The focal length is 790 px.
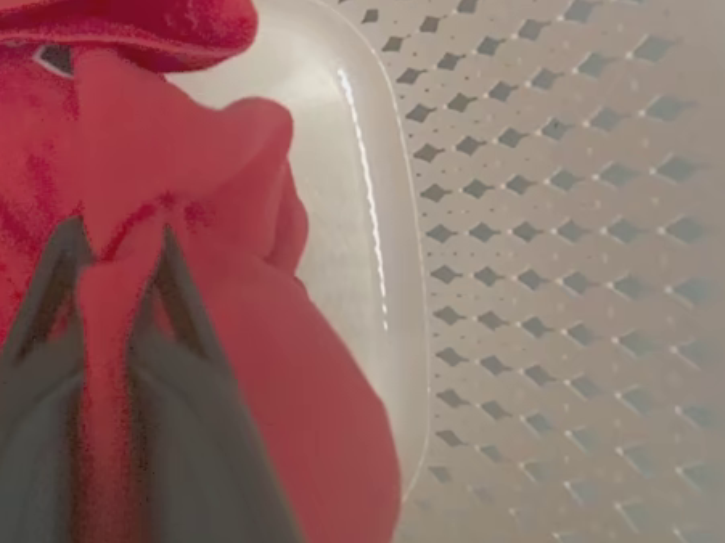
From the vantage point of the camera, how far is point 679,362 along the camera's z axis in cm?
20.4

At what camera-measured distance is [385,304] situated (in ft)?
0.94

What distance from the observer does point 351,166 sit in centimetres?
28.0

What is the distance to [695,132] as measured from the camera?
19.1 centimetres

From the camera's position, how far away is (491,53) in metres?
0.23

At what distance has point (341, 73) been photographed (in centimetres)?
27.1

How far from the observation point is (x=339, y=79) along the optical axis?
10.71 inches
